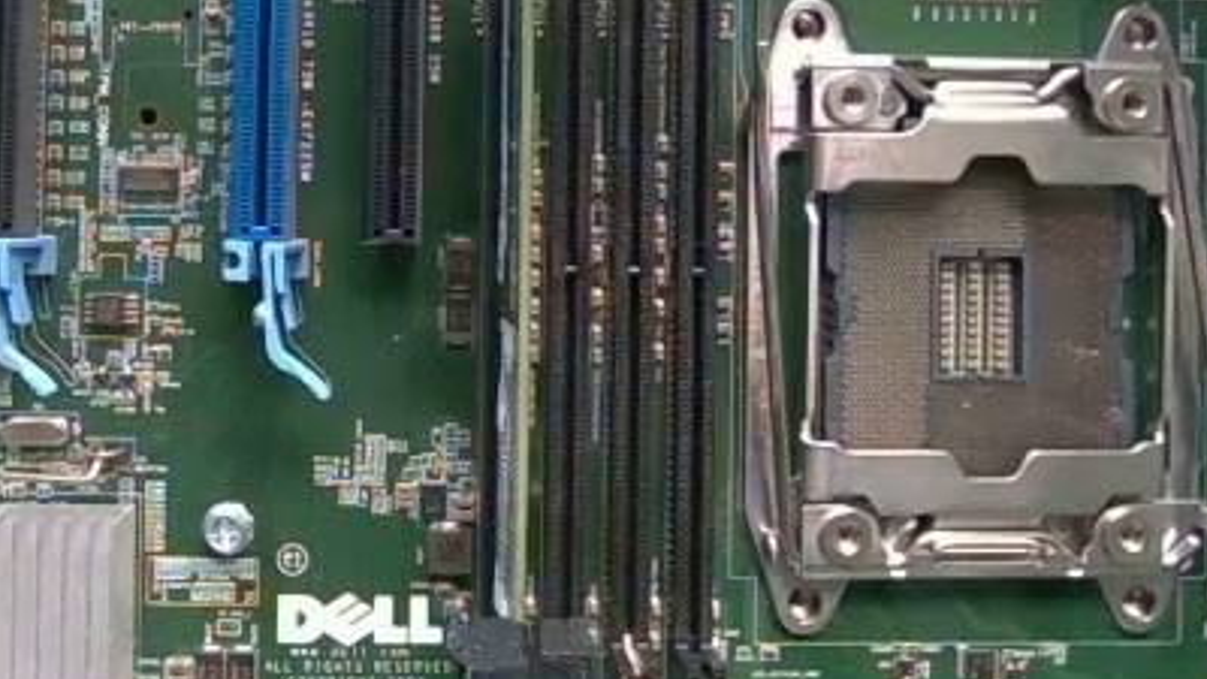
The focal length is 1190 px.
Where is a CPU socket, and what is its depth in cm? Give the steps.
Location: (976, 303)
Endpoints: (983, 61), (983, 577)
Span in the image = 577 - 61 = 516 px
Real span: about 8.3 cm
Distance from the camera = focal length * real span / span in the image = 1190 * 8.3 / 516 = 19.1 cm
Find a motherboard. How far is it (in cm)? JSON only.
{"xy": [339, 86], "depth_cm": 19.3}
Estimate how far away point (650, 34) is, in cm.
19.2
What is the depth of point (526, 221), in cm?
18.5
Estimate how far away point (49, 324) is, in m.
0.191
